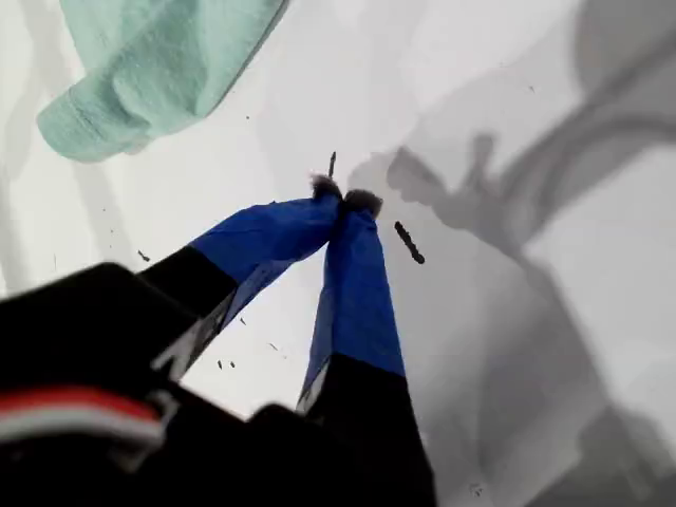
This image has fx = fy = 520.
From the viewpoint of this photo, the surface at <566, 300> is 0.145 m away.
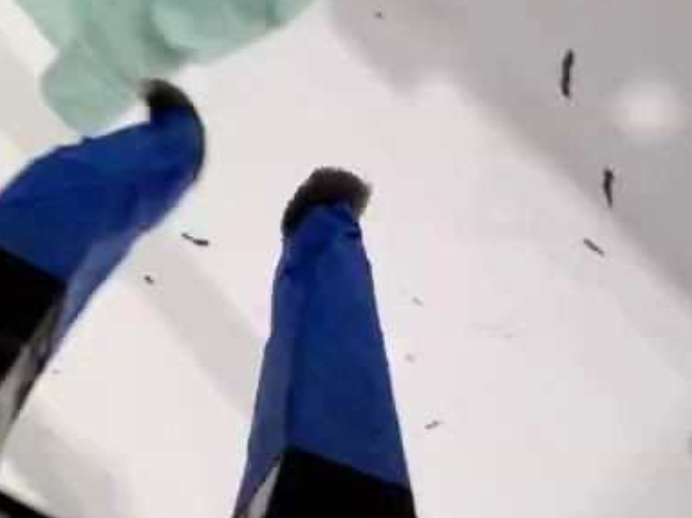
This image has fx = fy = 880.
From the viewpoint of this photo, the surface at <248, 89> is 0.265 m away.
